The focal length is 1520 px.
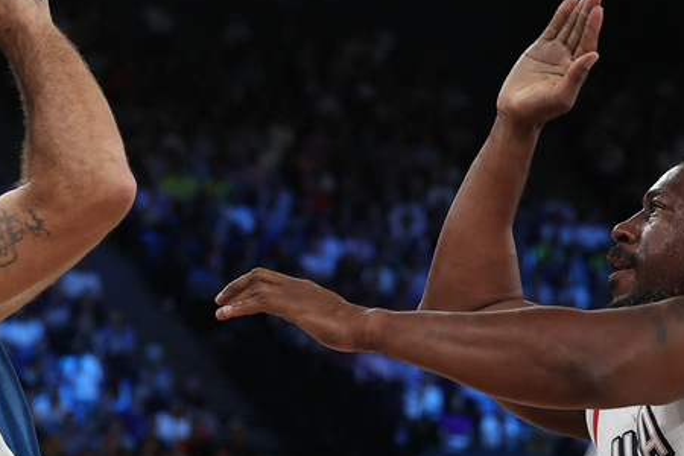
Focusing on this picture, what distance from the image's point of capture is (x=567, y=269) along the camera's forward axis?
20.1 m

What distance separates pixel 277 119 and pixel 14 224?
20.0m

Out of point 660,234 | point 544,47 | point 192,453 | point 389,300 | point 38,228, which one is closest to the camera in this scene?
point 38,228

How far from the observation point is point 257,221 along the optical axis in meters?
20.0

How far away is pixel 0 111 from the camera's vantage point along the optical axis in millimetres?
22278

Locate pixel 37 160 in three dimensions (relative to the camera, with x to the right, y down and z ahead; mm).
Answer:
(-613, -136, 3052)

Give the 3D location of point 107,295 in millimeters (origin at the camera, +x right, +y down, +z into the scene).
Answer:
(-2972, 854, 19122)

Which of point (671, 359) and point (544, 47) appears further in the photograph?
point (544, 47)

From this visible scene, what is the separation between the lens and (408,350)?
3170 mm

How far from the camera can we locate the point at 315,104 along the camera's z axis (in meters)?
23.9

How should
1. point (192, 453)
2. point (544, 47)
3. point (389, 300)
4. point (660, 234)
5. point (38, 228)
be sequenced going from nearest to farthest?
point (38, 228) → point (660, 234) → point (544, 47) → point (192, 453) → point (389, 300)

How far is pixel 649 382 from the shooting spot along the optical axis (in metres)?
3.13

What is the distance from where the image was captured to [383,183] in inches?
868

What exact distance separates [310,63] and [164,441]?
992 centimetres

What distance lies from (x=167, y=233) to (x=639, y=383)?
54.8 feet

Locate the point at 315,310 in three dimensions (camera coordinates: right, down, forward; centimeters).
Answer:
(-6, 18, 323)

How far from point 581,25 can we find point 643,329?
51.2 inches

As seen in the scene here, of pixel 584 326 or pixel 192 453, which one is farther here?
pixel 192 453

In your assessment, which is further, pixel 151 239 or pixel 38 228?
pixel 151 239

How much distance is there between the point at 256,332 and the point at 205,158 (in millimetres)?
3560

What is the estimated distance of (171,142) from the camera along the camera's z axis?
21276 millimetres

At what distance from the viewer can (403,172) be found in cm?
2245

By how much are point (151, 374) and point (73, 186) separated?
14317 millimetres
